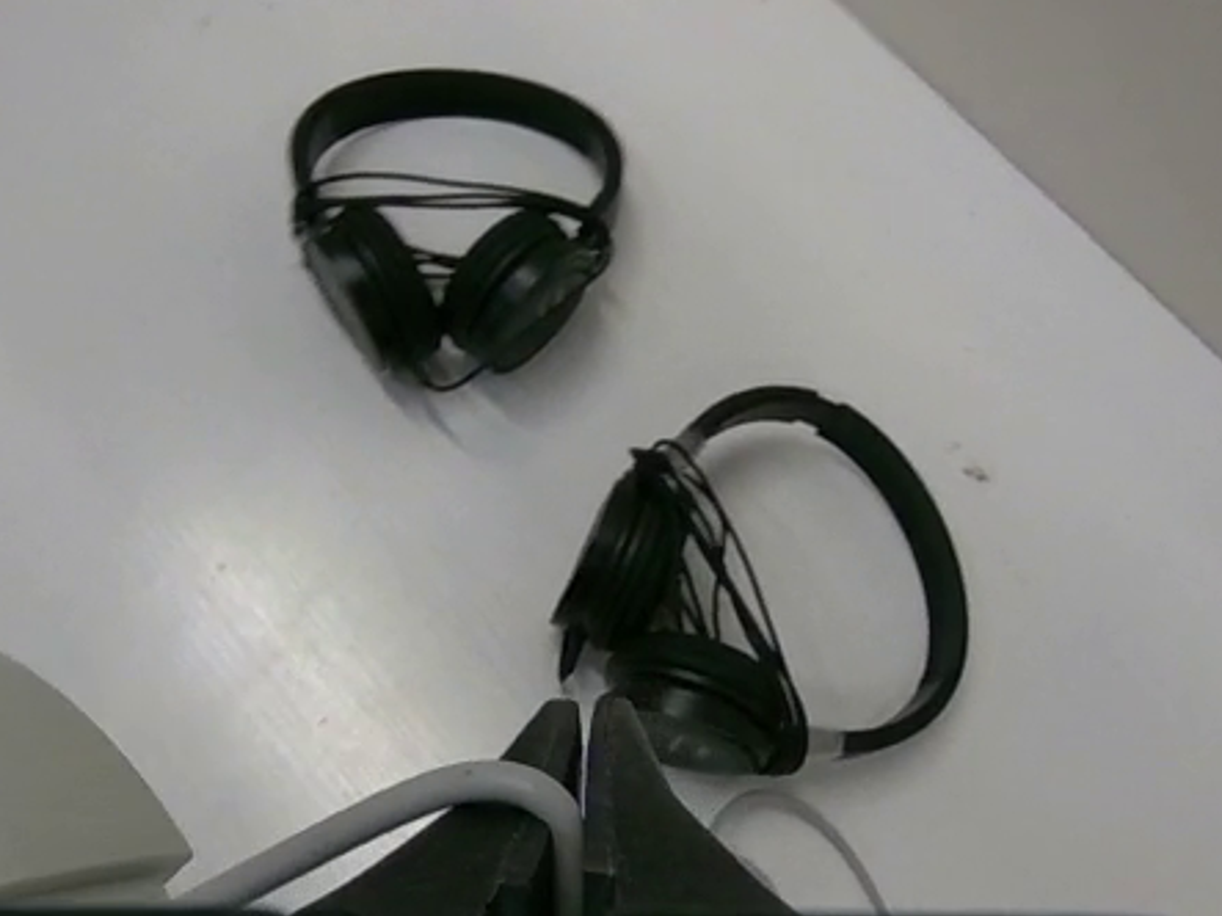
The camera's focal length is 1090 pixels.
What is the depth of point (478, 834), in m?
0.095
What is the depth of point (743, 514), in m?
0.470
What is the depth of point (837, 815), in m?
0.431
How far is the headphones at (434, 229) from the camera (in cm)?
45.3
